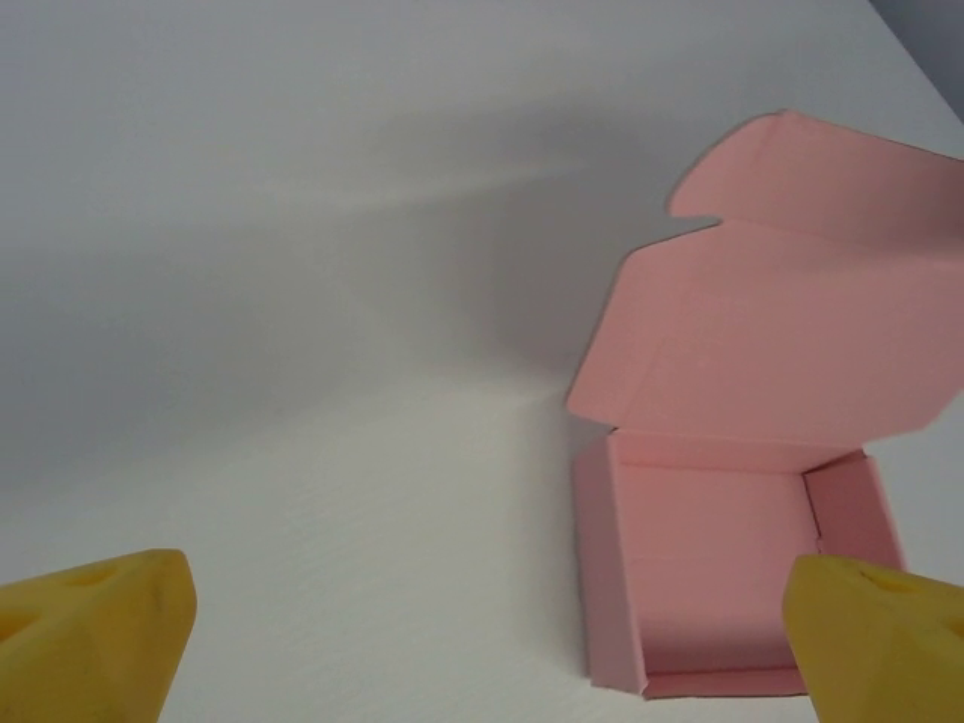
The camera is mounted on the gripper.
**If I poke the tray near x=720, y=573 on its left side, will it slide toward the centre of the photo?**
No.

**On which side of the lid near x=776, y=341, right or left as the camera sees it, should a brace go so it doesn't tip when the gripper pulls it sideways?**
Left.

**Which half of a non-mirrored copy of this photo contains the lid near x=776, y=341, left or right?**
Right.

